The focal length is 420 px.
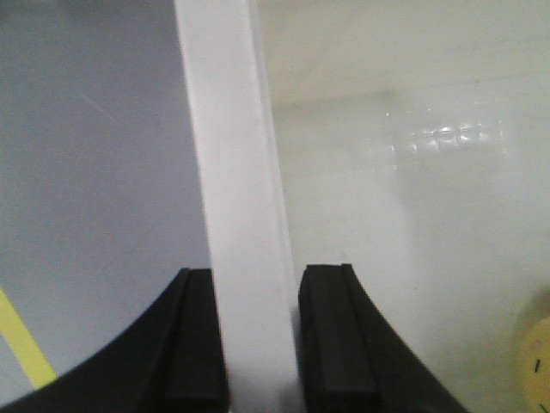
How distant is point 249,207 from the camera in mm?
89

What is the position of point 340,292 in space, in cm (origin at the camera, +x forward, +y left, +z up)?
(9.7, -1.7, -2.4)

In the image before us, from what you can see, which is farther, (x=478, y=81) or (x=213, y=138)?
(x=478, y=81)

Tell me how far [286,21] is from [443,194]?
0.206 m

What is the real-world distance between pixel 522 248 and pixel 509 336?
65 mm

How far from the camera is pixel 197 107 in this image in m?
0.091

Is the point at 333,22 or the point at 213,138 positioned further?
the point at 333,22

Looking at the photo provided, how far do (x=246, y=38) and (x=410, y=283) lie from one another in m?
0.261

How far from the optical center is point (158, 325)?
0.086 m

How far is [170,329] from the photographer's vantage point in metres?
0.085

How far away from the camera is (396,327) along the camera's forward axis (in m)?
0.303

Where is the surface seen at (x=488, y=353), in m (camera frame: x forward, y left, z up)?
(0.306, -0.160, -0.119)

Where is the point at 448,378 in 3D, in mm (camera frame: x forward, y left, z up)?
(304, -130, -135)

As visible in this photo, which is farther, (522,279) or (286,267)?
(522,279)

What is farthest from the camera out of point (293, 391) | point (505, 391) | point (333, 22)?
point (505, 391)

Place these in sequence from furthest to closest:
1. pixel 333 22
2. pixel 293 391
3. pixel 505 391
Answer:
pixel 505 391, pixel 333 22, pixel 293 391

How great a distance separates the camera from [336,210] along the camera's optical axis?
305mm

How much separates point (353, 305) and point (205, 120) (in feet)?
0.169

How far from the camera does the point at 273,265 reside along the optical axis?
0.089 m

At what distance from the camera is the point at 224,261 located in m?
0.089

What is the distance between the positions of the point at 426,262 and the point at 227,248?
25.5 cm

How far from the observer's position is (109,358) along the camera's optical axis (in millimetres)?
75

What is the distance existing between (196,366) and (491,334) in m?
0.297
